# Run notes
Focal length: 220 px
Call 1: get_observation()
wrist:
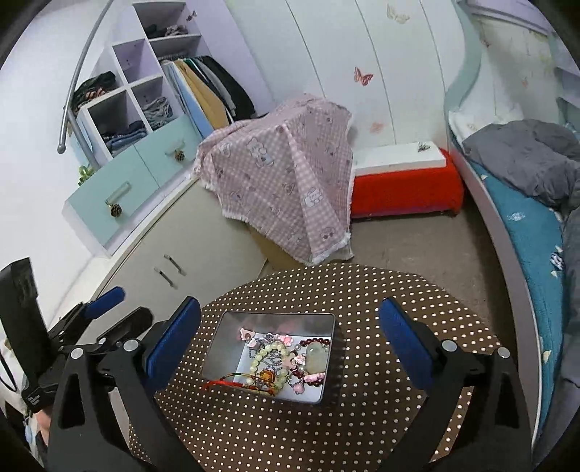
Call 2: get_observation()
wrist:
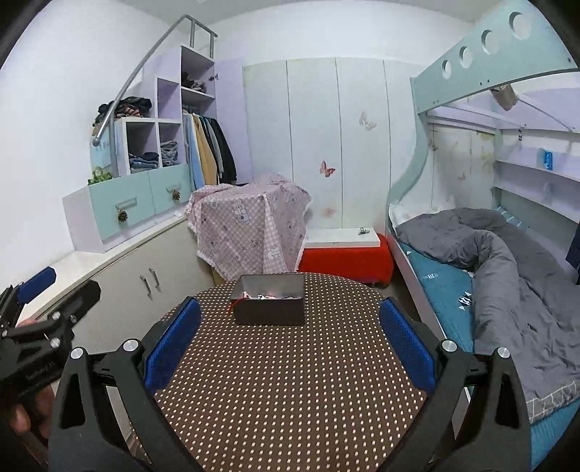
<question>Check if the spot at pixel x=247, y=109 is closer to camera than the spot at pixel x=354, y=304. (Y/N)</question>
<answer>N</answer>
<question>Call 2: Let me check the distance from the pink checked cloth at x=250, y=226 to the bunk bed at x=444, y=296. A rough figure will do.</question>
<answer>40 in</answer>
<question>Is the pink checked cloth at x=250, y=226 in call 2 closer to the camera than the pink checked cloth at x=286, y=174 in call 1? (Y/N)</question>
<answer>N</answer>
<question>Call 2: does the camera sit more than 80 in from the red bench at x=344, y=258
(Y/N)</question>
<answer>N</answer>
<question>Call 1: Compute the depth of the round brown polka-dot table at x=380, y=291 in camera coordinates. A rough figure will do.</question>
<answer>11 in</answer>
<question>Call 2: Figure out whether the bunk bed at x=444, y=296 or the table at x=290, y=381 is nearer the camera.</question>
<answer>the table</answer>
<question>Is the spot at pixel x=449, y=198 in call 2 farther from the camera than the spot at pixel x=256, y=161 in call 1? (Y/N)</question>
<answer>Y</answer>
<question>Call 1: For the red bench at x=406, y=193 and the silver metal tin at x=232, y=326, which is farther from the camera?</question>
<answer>the red bench</answer>
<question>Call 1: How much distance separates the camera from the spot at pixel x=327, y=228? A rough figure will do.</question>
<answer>35 in</answer>
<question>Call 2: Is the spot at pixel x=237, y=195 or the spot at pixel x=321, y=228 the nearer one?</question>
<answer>the spot at pixel x=237, y=195</answer>
